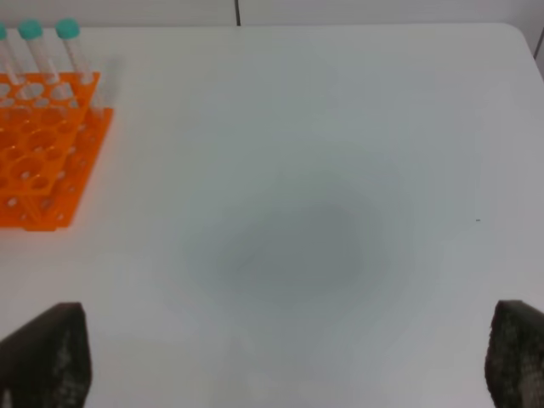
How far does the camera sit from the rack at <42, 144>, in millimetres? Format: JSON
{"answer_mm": 487}

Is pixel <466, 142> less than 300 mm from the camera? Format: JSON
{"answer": false}

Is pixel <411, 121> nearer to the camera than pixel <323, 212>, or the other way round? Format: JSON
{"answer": "pixel <323, 212>"}

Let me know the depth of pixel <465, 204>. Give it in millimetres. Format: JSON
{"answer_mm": 482}

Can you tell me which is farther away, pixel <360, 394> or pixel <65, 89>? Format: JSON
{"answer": "pixel <65, 89>"}

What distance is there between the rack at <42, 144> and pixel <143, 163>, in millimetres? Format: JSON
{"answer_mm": 93}

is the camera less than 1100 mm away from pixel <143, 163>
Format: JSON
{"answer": true}

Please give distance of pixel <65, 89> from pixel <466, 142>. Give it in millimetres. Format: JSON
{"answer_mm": 409}

